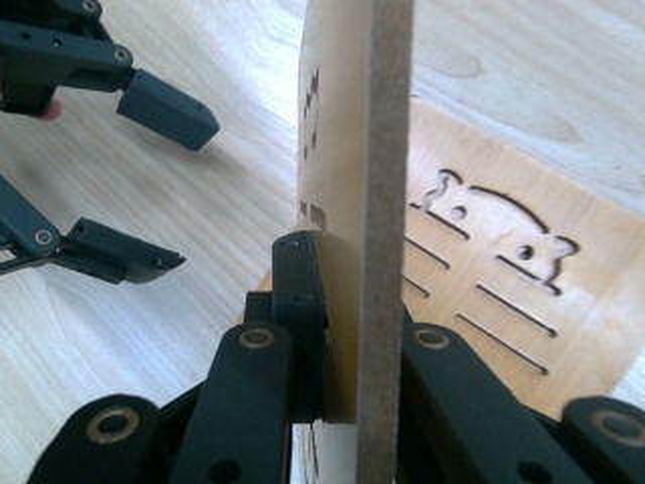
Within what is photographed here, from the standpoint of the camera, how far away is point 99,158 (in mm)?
226

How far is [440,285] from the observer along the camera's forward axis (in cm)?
19.2

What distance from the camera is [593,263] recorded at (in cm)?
18.6

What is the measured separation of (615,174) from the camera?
19.5 centimetres

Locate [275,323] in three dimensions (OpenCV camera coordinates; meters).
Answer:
(-0.009, 0.015, 0.080)

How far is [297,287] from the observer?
88 mm

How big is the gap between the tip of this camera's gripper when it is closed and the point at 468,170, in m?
0.11

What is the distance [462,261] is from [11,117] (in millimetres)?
255

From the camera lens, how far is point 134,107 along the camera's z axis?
17.9cm

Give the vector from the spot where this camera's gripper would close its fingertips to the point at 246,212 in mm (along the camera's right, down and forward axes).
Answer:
(-36, -21, 101)

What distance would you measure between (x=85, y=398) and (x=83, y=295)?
53mm

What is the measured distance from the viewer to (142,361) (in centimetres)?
21.4

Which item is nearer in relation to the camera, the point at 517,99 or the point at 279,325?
the point at 279,325

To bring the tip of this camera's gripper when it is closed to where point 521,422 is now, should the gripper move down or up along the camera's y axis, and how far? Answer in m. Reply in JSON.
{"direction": "down", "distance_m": 0.016}

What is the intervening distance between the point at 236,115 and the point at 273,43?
0.134 feet

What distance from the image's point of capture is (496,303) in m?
0.19

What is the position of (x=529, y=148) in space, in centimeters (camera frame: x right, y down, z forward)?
(9.0, -4.1, 20.0)

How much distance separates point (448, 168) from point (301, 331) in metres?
0.14

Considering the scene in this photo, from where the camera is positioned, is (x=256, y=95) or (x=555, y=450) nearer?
(x=555, y=450)

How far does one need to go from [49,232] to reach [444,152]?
158mm

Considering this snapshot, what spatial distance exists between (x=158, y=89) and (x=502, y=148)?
14.7cm

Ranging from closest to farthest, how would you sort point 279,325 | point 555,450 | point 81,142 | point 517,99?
point 555,450 → point 279,325 → point 517,99 → point 81,142

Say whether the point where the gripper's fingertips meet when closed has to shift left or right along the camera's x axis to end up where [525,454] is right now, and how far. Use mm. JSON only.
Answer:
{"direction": "right", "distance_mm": 25}

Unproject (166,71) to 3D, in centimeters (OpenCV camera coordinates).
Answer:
(-8.3, -9.1, 22.6)

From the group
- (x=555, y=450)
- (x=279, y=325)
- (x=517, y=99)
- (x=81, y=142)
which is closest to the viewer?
(x=555, y=450)

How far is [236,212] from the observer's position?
0.702 feet

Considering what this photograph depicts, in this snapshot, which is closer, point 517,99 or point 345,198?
point 345,198
